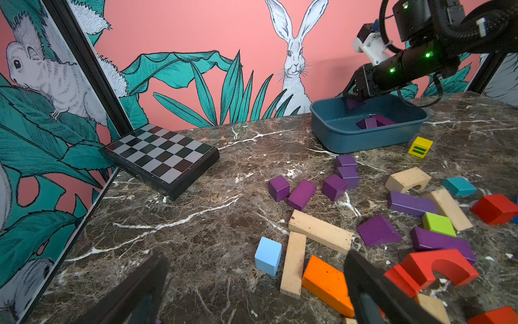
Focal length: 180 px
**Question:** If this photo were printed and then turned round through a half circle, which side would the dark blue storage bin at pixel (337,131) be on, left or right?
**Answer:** left

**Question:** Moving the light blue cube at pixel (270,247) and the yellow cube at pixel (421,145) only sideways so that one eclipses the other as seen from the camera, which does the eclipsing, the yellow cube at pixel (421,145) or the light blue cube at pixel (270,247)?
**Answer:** the light blue cube

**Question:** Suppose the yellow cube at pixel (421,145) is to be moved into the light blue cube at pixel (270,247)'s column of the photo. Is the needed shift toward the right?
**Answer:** no

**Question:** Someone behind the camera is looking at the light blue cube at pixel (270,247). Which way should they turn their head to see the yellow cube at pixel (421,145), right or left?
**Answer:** right

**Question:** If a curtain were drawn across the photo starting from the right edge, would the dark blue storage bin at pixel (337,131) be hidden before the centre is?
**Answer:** yes

